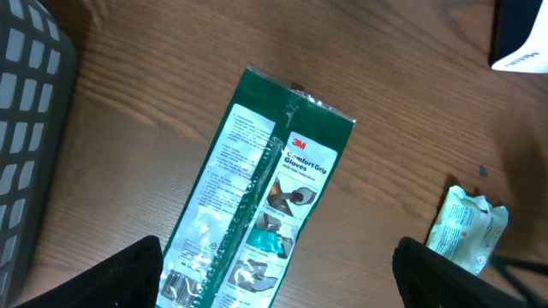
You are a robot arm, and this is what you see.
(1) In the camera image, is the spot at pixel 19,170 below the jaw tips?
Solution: no
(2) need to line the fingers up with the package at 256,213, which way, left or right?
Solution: left
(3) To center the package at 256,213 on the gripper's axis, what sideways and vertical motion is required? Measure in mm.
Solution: 21 millimeters left, 120 millimeters down
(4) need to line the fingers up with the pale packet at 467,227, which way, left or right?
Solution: right
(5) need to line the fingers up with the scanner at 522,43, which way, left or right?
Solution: right
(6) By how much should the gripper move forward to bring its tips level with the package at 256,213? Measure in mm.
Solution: 175 millimeters
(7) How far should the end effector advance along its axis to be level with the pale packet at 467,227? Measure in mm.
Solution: 193 millimeters
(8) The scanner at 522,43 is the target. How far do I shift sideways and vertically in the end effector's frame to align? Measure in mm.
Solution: 258 millimeters right, 50 millimeters up
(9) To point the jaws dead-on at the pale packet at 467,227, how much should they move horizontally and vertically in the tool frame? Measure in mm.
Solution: 234 millimeters right, 156 millimeters down
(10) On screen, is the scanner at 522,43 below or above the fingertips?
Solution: above
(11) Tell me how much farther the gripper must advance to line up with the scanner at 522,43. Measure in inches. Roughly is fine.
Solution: 9 inches
